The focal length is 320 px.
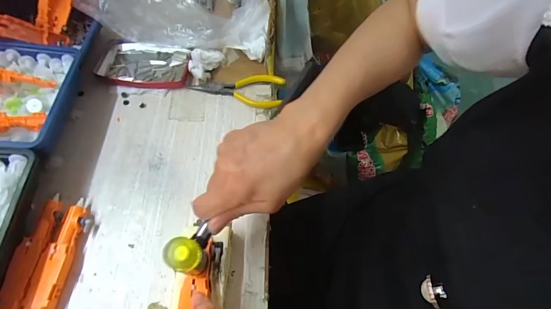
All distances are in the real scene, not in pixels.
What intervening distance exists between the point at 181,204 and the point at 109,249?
0.263 feet

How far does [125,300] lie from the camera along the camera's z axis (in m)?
0.298

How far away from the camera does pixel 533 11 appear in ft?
0.602

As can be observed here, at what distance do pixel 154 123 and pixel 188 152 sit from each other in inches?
2.48

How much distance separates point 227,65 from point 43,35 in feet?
0.760

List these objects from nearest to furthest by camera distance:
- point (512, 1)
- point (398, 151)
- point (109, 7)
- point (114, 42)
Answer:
1. point (512, 1)
2. point (109, 7)
3. point (114, 42)
4. point (398, 151)

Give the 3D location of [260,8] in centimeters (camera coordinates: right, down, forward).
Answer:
(-2.0, -19.8, 43.7)

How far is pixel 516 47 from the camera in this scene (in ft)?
0.673

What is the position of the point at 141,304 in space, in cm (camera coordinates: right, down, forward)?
(-12.4, 13.8, 29.6)

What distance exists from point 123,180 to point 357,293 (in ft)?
0.940

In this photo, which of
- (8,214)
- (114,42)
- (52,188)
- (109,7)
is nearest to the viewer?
(8,214)

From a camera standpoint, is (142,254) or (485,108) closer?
(485,108)

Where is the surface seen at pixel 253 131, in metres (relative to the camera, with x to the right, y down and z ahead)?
(-0.018, -0.020, 0.271)

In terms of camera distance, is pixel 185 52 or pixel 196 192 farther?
pixel 185 52

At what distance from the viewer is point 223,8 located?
0.510 m

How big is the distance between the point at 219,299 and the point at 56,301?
0.147 metres

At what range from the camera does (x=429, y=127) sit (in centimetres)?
93.6

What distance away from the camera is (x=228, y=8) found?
1.663ft

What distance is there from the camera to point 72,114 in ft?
1.335

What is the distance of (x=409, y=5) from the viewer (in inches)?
11.85

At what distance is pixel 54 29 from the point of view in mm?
431

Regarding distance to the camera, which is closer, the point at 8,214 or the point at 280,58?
the point at 8,214

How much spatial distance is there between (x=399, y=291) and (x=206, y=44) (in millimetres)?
368
